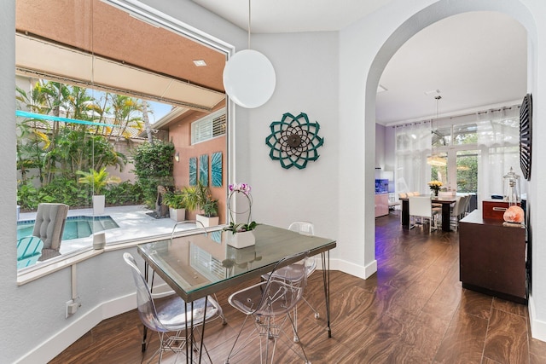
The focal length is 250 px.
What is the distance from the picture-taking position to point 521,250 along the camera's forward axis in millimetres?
2285

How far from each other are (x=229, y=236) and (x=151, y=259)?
0.65 m

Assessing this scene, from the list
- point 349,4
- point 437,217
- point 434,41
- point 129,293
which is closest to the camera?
point 129,293

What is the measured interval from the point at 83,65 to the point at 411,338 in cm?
342

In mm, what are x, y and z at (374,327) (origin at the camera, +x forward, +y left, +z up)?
(1991, -817, -1178)

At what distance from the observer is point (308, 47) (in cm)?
319

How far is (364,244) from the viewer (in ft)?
9.75

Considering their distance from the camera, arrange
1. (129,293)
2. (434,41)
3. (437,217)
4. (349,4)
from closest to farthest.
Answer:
(129,293) < (349,4) < (434,41) < (437,217)

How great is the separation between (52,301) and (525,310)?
3.82 metres

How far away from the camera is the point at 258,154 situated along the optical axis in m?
3.18

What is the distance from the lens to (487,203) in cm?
284

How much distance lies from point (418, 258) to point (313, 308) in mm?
2236

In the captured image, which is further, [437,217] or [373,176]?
[437,217]

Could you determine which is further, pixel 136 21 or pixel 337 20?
pixel 337 20

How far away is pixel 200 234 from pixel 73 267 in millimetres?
922

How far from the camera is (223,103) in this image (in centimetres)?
304

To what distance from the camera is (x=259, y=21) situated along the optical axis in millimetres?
2916

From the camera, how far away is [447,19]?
9.96ft

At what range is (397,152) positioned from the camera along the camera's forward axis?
806cm

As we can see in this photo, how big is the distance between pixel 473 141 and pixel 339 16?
242 inches

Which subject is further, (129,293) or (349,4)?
(349,4)

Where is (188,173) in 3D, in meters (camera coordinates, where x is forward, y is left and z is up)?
(2.84, 0.97, 0.10)

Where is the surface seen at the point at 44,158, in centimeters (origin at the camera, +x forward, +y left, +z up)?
(178, 165, 17)
